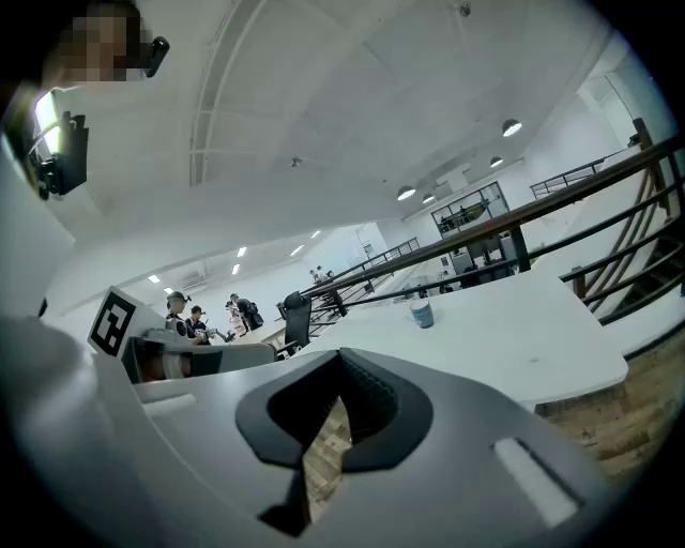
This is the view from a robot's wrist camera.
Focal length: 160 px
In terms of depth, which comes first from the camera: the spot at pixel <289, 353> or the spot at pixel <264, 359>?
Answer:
the spot at pixel <264, 359>
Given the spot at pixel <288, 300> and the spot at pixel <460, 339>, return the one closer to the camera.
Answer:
the spot at pixel <460, 339>
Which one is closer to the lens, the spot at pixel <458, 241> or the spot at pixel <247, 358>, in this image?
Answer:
the spot at pixel <247, 358>
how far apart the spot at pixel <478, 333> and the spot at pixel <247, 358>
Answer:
~57.5 cm
